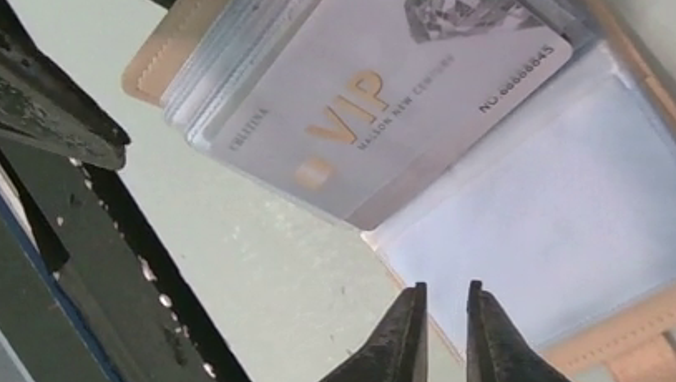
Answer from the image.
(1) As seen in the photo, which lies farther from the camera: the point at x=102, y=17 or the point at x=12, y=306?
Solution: the point at x=12, y=306
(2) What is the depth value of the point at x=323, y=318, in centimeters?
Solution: ~26.1 cm
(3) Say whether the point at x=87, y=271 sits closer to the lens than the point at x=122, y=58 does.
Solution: no
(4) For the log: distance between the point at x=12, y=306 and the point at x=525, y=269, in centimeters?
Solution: ~26.5 cm
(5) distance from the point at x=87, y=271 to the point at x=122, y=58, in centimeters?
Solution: ~10.1 cm
